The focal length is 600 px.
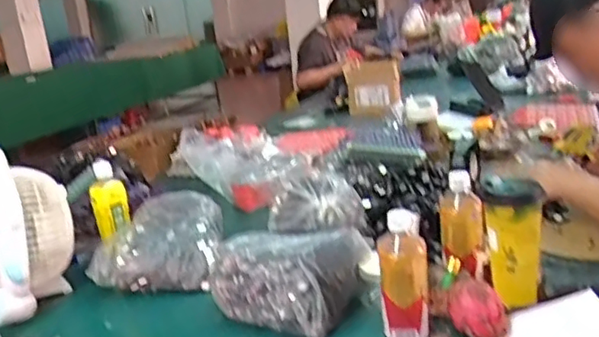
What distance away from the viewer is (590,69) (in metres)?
1.30

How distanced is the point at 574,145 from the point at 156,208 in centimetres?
90.6

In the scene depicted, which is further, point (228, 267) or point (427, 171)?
point (427, 171)

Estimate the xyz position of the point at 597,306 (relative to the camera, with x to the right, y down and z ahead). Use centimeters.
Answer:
(38.4, 17.8, 78.0)

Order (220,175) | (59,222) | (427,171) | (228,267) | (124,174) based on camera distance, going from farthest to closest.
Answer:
(220,175), (124,174), (427,171), (59,222), (228,267)

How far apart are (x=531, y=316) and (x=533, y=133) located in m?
1.10

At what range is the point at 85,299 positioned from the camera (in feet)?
3.65

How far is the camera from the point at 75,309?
1076mm

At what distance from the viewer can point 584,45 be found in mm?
1244

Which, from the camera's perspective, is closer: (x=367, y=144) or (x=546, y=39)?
(x=546, y=39)

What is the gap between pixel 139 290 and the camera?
1.08 meters

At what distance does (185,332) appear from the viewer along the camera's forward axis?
0.95 meters

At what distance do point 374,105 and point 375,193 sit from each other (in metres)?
1.11

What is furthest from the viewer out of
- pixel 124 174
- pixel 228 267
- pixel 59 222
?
pixel 124 174

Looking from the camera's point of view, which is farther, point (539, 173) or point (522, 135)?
point (522, 135)

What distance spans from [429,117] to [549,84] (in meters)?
1.06

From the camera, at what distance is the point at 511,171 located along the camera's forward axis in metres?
1.56

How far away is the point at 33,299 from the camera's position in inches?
39.77

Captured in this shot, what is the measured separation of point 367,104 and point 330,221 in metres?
1.42

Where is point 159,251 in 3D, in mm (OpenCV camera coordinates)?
(-250, 149, 1075)

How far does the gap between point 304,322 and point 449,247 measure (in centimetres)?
26.8

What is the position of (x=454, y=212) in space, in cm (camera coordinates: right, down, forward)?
(23.8, 6.7, 92.8)

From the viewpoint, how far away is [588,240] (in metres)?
1.08
